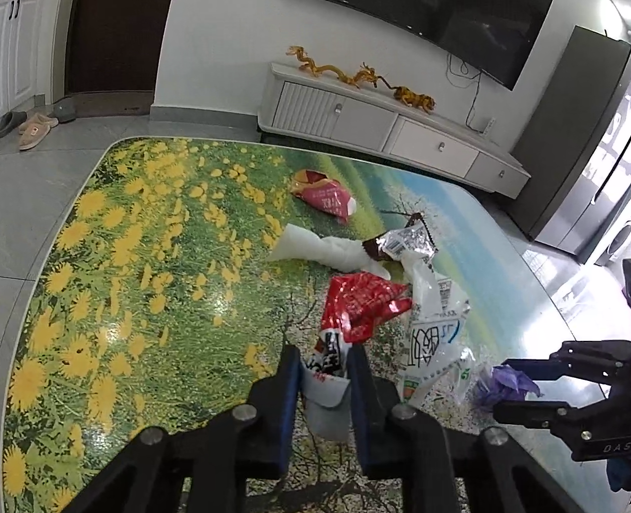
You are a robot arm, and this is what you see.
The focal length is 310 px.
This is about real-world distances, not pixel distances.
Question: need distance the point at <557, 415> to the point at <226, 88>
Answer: 172.6 centimeters

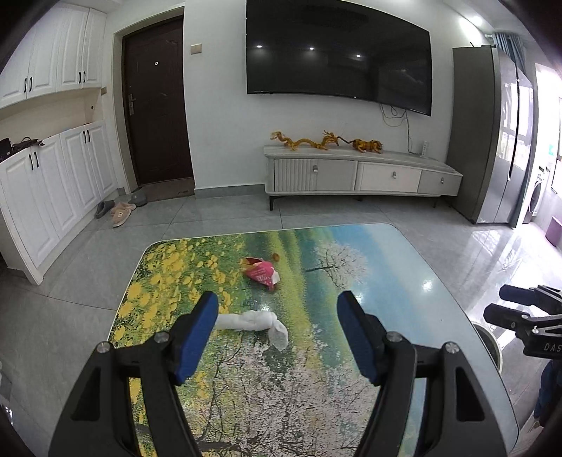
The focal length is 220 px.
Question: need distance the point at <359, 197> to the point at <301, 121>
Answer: 77.0 centimeters

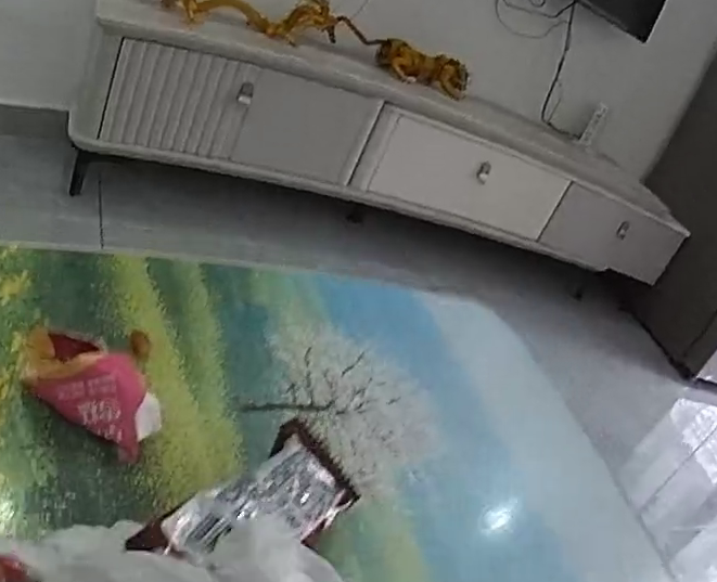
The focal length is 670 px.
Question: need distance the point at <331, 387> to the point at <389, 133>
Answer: 124.9 centimeters

